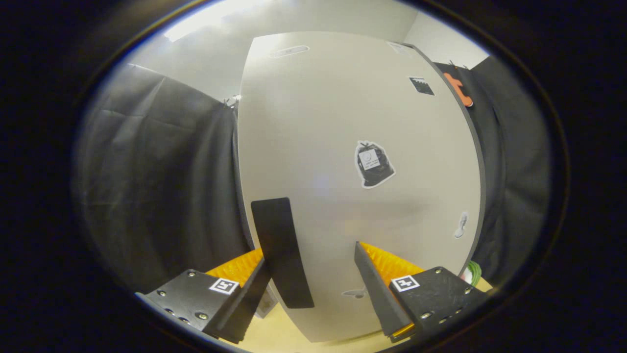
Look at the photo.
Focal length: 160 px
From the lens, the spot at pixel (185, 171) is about 20.8 inches away.
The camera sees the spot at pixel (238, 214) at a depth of 29.5 inches.
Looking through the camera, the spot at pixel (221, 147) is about 28.1 inches away.
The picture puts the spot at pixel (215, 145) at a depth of 26.9 inches.
